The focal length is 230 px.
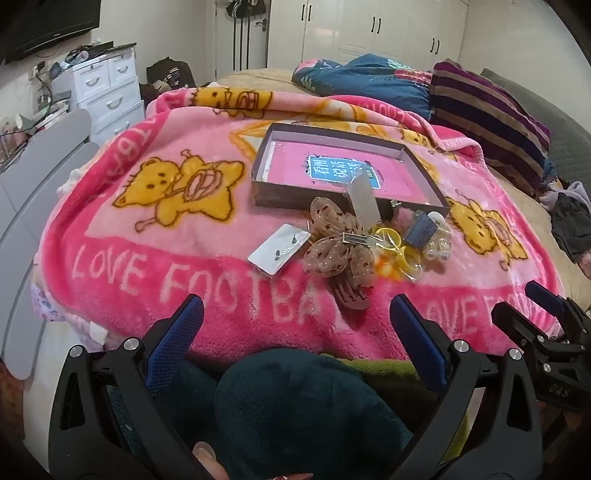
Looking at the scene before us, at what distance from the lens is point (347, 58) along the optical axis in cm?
201.6

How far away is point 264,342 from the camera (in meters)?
0.200

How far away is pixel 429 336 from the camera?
71mm

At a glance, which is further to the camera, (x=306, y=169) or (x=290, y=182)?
(x=306, y=169)

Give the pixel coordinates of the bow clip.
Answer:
[338,244]

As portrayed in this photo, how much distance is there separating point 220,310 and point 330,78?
2.956ft

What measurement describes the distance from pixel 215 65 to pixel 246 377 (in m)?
3.712

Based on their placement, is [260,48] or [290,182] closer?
[290,182]

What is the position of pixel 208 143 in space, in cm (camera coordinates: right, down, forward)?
(-17.9, -18.8, 41.8)

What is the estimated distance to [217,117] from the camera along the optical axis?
47.8cm

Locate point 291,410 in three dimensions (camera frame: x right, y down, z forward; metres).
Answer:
(-0.003, 0.131, 0.133)

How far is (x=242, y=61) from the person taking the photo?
8.144 ft

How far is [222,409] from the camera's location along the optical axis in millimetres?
132

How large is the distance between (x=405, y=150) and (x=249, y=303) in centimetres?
45.8

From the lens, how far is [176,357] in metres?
0.074

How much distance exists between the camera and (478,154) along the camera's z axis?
0.568 meters

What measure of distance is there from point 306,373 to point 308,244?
0.470 feet

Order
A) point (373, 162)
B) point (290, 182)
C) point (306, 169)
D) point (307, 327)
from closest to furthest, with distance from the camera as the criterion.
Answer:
point (307, 327) → point (290, 182) → point (306, 169) → point (373, 162)
